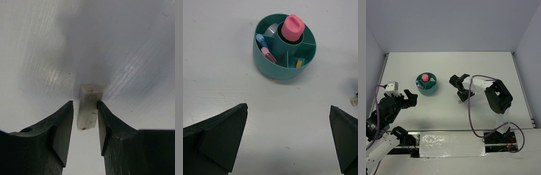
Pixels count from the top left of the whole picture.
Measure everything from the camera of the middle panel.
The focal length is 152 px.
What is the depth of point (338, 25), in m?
0.558
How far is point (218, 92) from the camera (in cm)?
35.4
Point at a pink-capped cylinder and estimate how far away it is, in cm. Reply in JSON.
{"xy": [292, 26], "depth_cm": 29.4}
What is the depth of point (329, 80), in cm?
46.7
